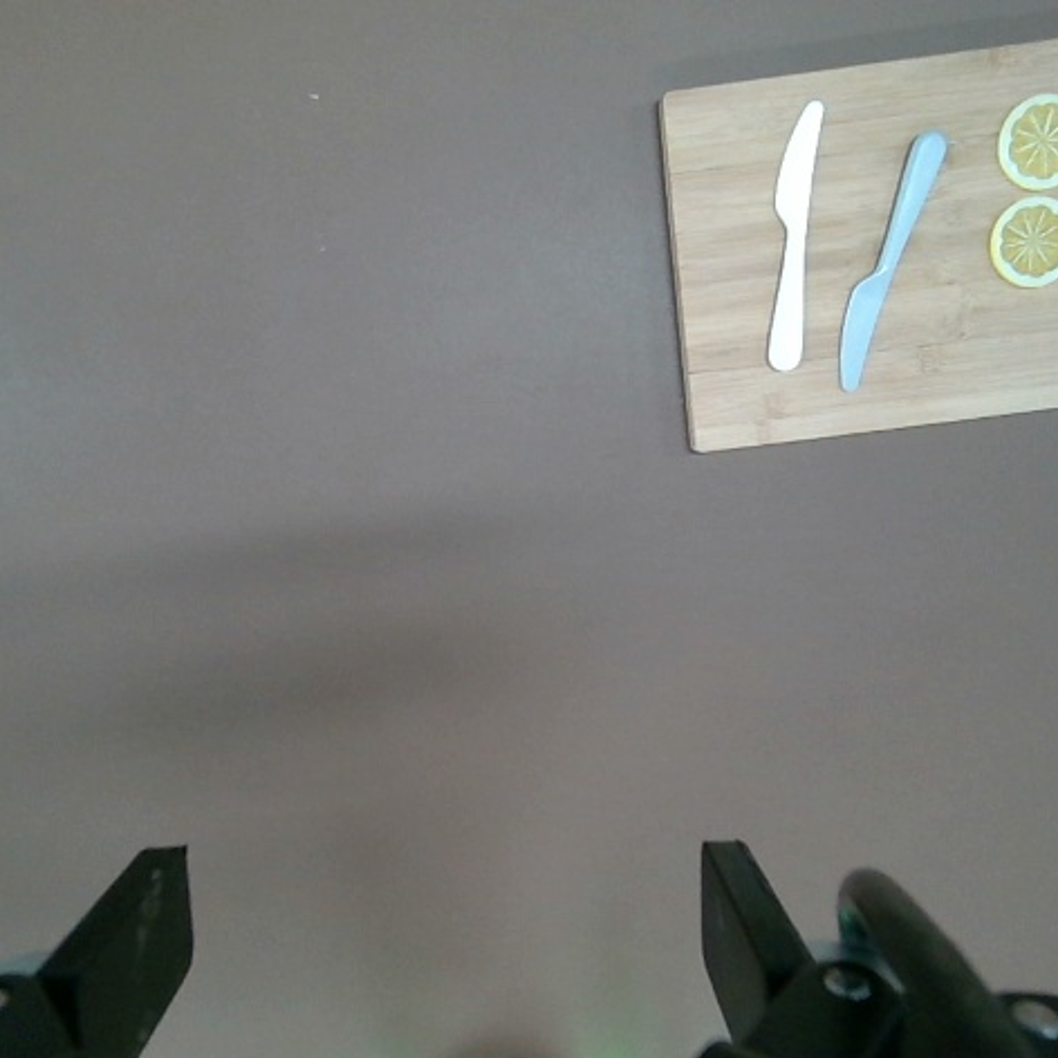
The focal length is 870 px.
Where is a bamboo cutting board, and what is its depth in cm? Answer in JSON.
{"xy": [924, 339], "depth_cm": 59.3}
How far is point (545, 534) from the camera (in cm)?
63.0
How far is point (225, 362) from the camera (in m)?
0.609
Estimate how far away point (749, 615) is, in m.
0.641
